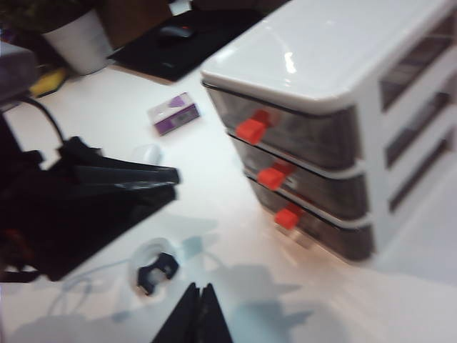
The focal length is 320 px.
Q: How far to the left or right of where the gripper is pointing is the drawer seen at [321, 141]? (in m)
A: 0.058 metres to the right
